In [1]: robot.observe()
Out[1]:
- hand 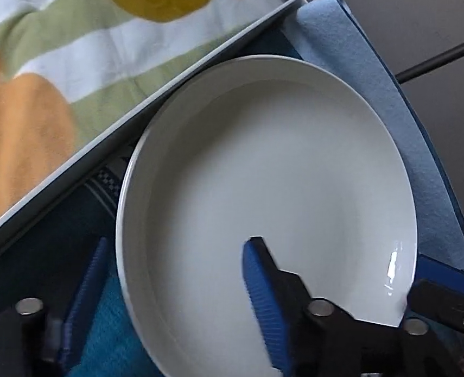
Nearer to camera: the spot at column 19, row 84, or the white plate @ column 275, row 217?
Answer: the white plate @ column 275, row 217
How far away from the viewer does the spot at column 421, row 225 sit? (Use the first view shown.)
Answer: approx. 20.6 centimetres
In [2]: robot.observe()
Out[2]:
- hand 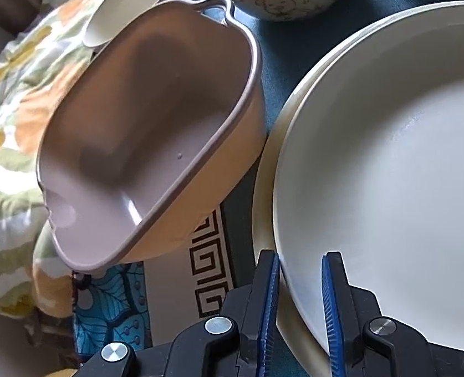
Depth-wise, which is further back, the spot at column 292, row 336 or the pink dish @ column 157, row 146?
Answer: the pink dish @ column 157, row 146
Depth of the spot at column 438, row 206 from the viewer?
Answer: approx. 12.0 centimetres
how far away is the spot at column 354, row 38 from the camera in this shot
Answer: approx. 14.1 centimetres
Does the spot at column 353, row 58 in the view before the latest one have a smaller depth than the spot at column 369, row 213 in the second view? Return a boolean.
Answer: false
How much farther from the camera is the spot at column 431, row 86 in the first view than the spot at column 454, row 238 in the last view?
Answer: 36.0 centimetres
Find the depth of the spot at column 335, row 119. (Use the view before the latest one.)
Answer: approx. 17.6 centimetres
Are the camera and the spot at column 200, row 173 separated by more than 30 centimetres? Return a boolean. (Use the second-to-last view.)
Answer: false
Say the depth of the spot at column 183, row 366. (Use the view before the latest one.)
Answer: approx. 11.9 centimetres
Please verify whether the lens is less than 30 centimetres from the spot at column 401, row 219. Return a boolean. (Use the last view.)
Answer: true
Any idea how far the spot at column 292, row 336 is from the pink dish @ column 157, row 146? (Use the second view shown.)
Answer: approx. 16.0 centimetres
